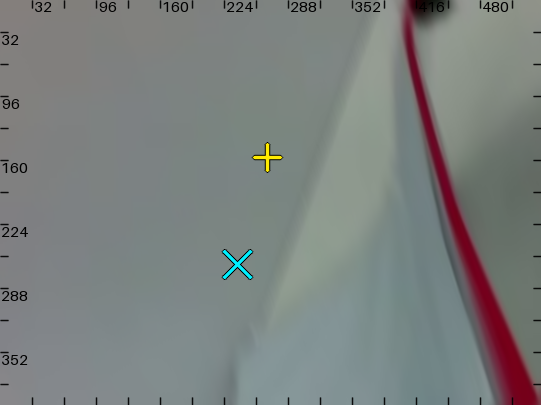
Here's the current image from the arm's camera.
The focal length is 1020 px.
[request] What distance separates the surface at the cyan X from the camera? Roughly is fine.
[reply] 47 centimeters.
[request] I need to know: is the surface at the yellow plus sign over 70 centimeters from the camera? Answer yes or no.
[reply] No.
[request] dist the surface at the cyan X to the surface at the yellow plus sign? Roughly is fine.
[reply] 6 centimeters.
